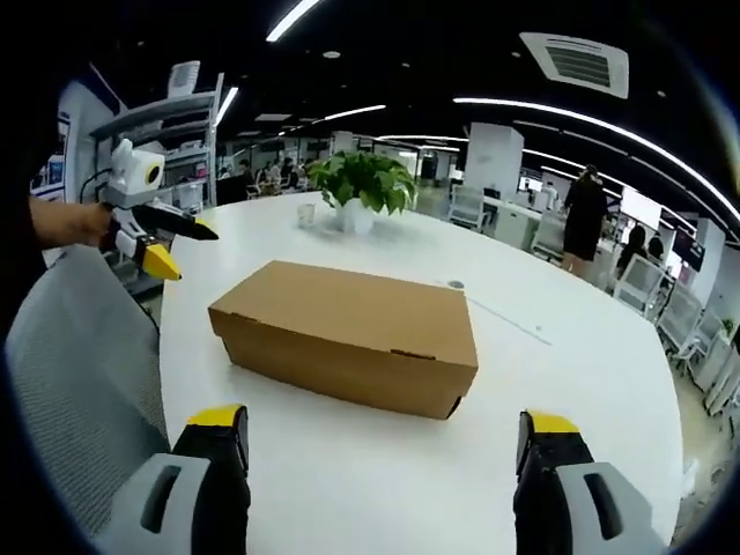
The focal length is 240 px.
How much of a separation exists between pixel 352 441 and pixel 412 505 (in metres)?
0.092

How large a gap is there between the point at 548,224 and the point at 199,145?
4654 millimetres

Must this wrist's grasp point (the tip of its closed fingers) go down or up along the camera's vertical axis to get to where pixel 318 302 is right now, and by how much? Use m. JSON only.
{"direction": "up", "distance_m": 0.050}

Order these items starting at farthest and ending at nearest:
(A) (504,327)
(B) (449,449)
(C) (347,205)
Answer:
(C) (347,205) > (A) (504,327) > (B) (449,449)

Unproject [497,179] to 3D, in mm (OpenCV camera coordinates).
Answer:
(2579, -2613, 4535)

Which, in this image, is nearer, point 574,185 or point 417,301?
point 417,301

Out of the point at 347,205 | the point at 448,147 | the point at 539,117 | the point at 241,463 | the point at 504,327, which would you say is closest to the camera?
the point at 241,463

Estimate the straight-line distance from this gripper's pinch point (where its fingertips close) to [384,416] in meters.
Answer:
0.145

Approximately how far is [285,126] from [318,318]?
683.3 cm

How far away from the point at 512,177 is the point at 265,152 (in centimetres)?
605.3

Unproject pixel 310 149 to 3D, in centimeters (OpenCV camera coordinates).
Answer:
(-185.4, -386.4, 535.6)

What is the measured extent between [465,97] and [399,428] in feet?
15.463

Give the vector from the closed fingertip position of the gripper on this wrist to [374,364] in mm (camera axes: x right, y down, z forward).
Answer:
(-18, 7, 94)

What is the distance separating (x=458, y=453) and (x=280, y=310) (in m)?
0.245

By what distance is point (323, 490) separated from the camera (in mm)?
167

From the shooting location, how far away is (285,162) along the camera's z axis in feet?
17.195

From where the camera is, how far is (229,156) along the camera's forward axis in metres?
4.482

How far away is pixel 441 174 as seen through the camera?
5359 millimetres

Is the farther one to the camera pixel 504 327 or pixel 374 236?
pixel 374 236

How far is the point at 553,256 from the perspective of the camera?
2.442 m

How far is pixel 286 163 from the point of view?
5.195m

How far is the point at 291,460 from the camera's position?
0.620ft

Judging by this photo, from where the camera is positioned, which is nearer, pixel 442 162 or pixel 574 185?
pixel 574 185

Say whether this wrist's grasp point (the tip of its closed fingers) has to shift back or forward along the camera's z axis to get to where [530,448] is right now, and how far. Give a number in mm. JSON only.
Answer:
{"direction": "back", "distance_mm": 59}

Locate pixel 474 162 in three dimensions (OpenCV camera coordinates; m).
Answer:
(2.107, -3.058, 4.640)

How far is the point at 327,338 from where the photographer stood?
0.217m

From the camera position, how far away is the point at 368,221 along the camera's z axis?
2.734 ft
